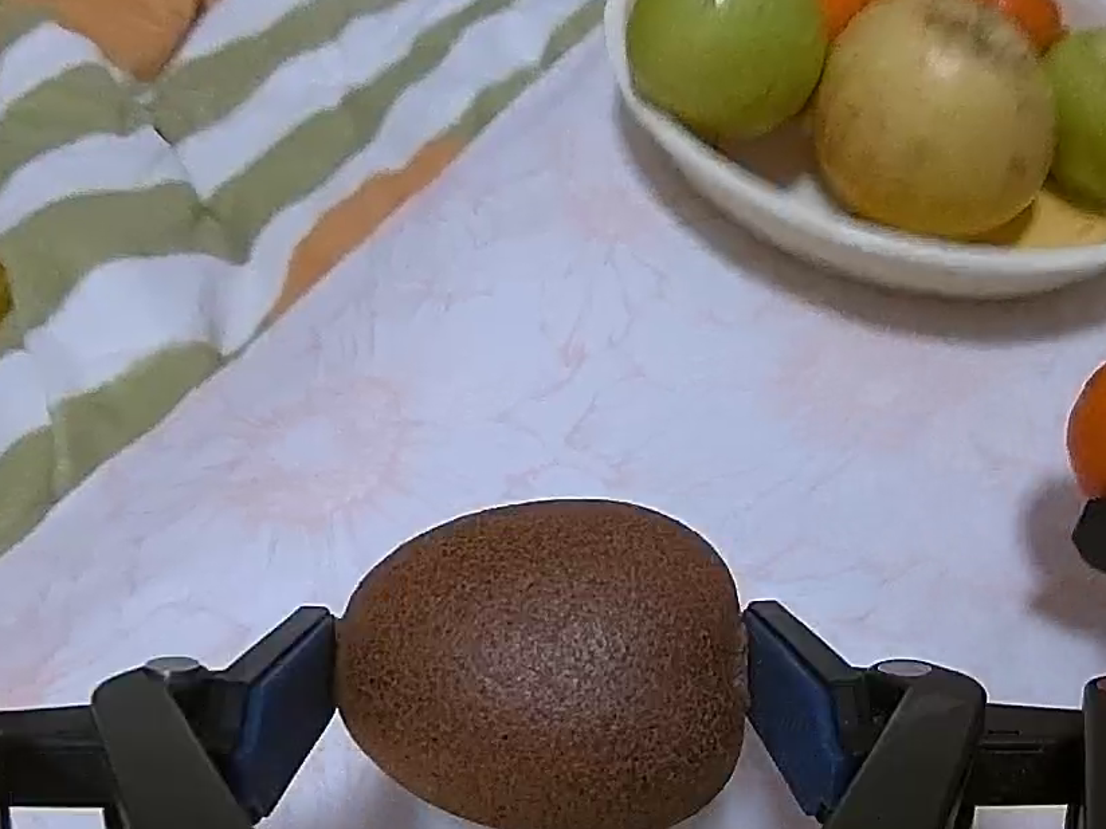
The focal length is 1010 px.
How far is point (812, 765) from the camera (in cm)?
10.9
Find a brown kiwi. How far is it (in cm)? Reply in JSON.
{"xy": [542, 666], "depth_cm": 12.8}
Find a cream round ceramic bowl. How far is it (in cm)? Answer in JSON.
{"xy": [781, 204], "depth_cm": 24.1}
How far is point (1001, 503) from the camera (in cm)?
22.5
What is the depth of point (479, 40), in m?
0.596
